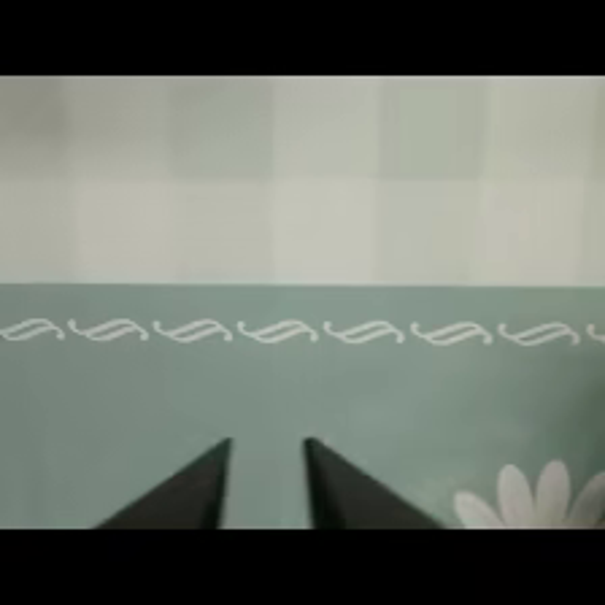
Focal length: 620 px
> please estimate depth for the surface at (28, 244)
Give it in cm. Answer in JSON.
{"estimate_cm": 26.1}
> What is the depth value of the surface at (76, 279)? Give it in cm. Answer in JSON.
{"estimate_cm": 26.3}
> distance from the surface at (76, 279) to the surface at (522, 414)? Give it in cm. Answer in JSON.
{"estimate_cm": 20.0}
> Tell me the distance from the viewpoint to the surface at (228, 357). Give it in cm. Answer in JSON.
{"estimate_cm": 26.8}
